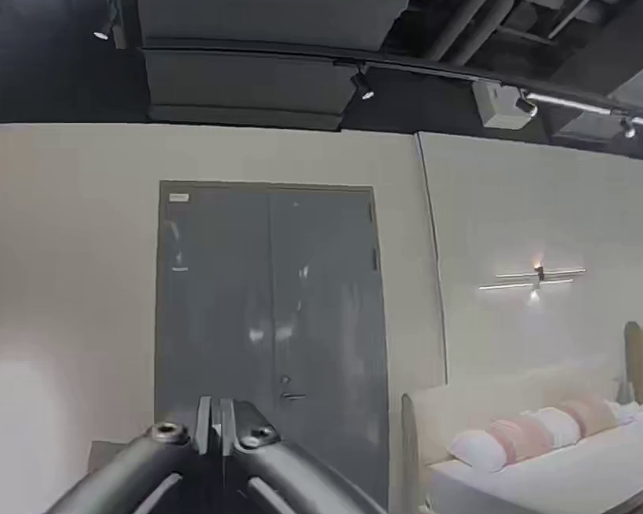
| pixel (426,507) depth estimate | 243.8 cm |
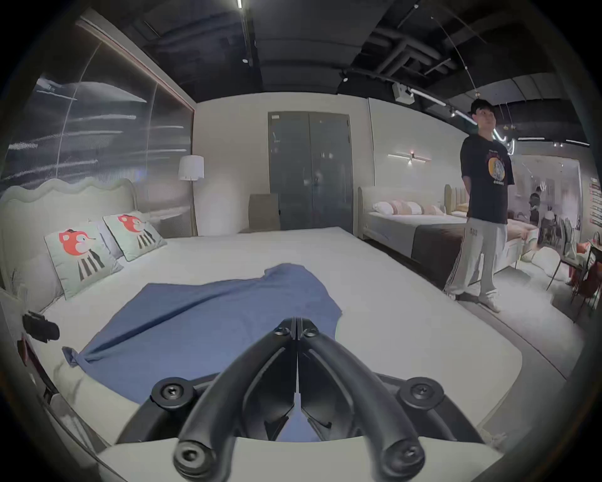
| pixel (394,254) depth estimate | 212.3 cm |
